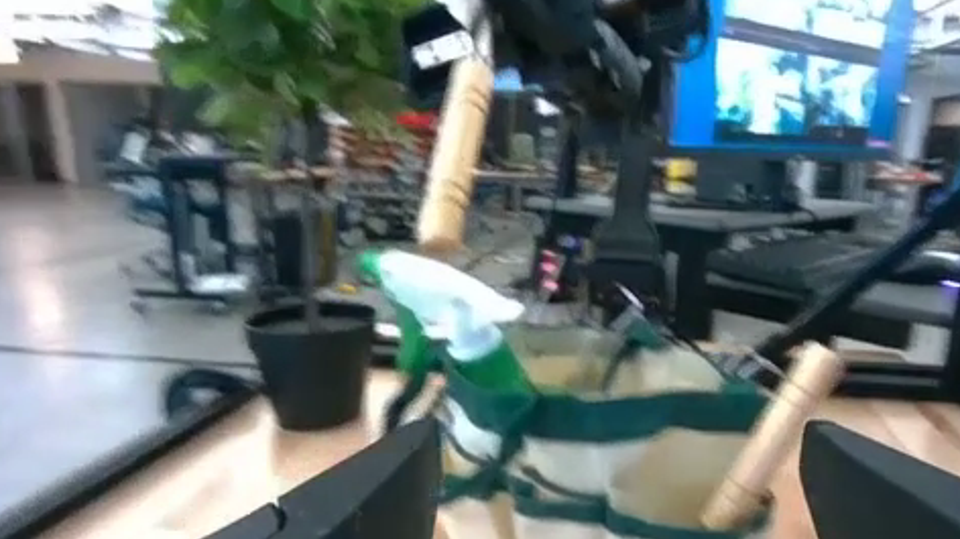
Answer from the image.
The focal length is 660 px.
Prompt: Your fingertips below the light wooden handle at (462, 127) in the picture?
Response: yes

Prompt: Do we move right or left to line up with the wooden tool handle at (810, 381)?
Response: right

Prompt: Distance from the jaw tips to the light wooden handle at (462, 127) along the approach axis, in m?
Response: 0.194m

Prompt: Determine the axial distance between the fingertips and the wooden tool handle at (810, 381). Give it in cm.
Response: 13.5cm

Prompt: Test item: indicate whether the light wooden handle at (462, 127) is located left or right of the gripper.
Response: left

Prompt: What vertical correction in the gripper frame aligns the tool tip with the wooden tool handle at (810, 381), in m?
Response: down by 0.048m

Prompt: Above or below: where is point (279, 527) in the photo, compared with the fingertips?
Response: below

